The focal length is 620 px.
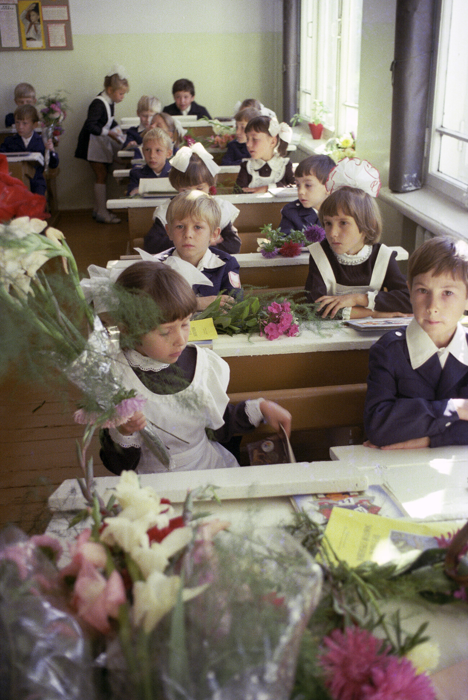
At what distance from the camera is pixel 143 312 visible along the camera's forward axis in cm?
99

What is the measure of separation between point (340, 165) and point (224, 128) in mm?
4065

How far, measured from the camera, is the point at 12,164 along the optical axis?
5598 mm

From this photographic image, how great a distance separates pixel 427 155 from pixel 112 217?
15.4 feet

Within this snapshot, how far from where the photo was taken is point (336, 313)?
2201 mm

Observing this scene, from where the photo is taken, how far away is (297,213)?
341 centimetres

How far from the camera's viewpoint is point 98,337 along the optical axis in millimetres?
1030

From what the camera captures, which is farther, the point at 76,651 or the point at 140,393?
the point at 140,393

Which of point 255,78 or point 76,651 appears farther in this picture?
point 255,78

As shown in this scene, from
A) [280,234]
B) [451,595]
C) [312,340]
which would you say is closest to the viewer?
[451,595]

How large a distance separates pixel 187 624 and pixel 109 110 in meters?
7.65

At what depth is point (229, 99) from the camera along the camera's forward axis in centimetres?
835

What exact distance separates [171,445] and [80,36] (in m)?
7.60

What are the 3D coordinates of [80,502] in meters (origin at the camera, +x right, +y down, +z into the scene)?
(-0.27, 0.27, 1.11)

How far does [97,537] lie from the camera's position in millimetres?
712

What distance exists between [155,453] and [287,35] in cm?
736

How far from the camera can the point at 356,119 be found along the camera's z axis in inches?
217

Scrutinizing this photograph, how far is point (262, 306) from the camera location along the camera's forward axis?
2.08 metres

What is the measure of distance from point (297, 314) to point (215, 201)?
2.20 ft

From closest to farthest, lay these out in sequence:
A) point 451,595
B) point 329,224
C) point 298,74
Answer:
1. point 451,595
2. point 329,224
3. point 298,74

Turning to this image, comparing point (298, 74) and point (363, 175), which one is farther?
point (298, 74)

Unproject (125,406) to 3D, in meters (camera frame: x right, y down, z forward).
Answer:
(-0.18, 0.09, 1.03)

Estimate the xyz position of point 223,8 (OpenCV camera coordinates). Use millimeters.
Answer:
(-131, -4372, 7965)
